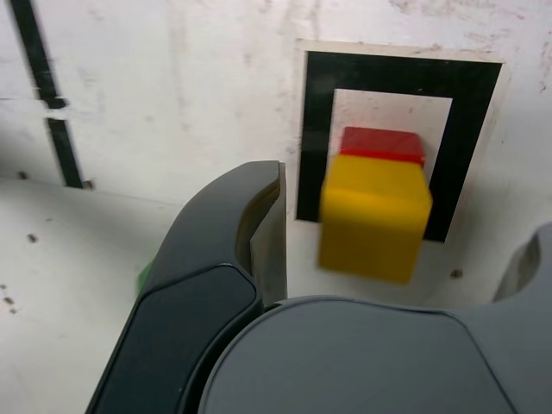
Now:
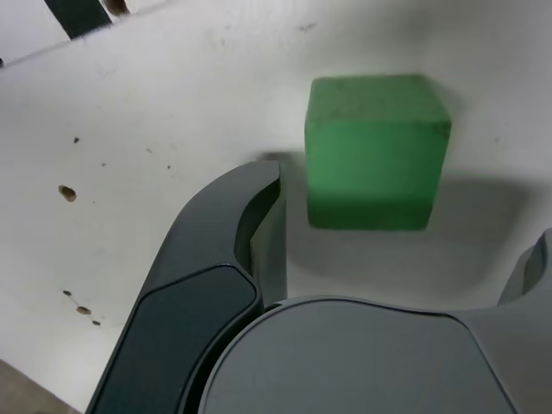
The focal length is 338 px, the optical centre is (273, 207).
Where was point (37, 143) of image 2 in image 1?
[45, 219]
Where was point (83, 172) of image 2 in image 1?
[62, 238]
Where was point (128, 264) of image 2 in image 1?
[66, 287]
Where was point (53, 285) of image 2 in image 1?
[14, 281]
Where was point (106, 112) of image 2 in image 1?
[84, 223]
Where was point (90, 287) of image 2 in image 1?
[37, 290]
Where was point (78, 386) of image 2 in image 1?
out of view
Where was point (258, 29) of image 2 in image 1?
[159, 225]
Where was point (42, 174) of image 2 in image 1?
[40, 230]
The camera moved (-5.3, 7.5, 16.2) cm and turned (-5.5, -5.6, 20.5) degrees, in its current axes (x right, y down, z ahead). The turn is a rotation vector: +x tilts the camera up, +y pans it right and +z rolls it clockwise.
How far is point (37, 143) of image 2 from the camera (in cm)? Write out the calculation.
Match in image 1: (45, 219)
Lens distortion: small
Corrected for the turn = (45, 219) rotated by (5.5, 5.6, -20.5) degrees = (103, 256)
Parallax in y = 256 - 143 = 113 px
Pixels from centre = 256 - 207 = 49 px
Depth = (focal length * move down - pixels from centre * move ahead) / parallax = (338 * 7.5 - 49 * 16.2) / 113 = (2535 - 793.8) / 113 = 1741.2 / 113 = 15.4 cm
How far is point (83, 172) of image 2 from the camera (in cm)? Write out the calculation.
Match in image 1: (62, 238)
Lens distortion: small
Corrected for the turn = (62, 238) rotated by (5.5, 5.6, -20.5) degrees = (124, 267)
Parallax in y = 267 - 172 = 95 px
Pixels from centre = 267 - 207 = 60 px
Depth = (focal length * move down - pixels from centre * move ahead) / parallax = (338 * 7.5 - 60 * 16.2) / 95 = (2535 - 972) / 95 = 1563 / 95 = 16.5 cm
